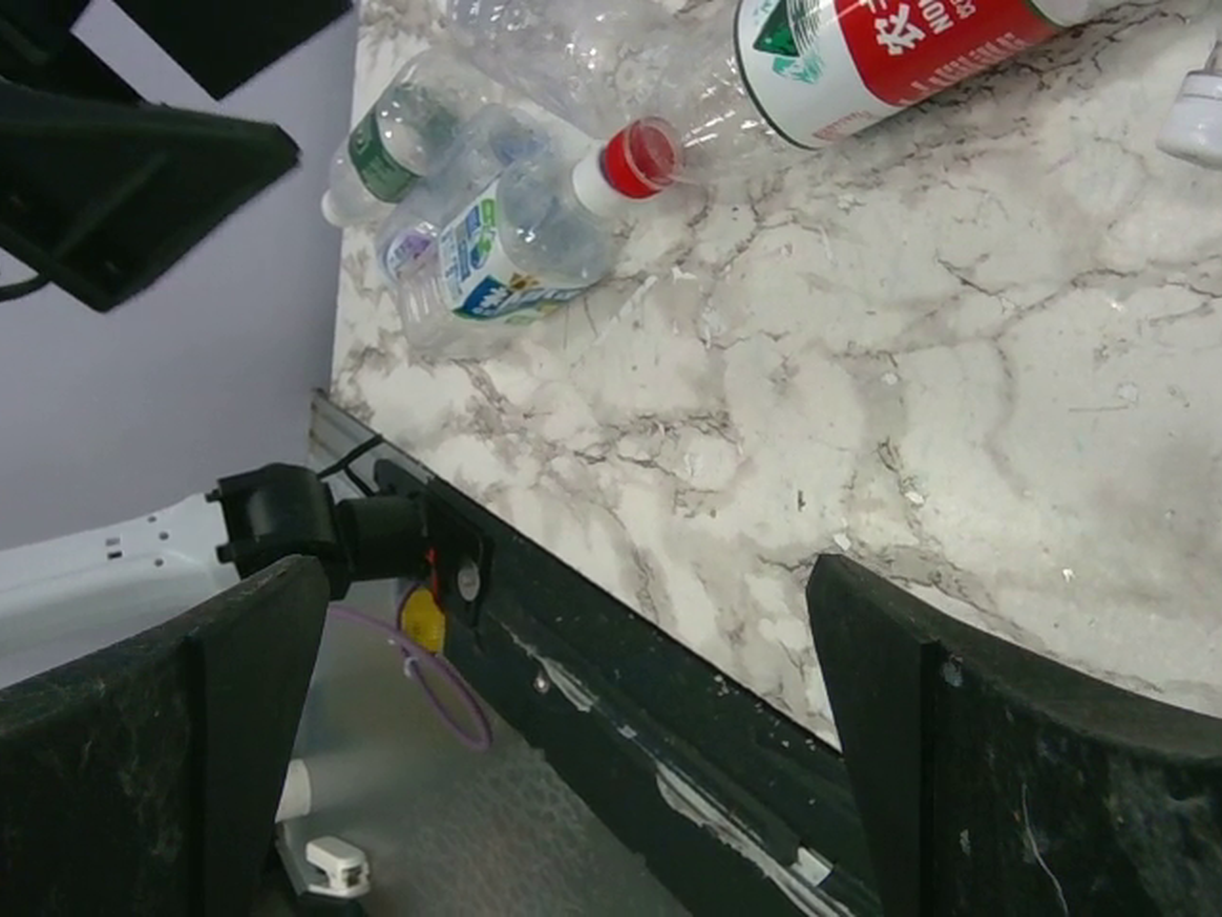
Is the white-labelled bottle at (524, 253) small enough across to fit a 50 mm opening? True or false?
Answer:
False.
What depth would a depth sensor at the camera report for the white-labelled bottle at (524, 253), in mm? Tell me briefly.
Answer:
416 mm.
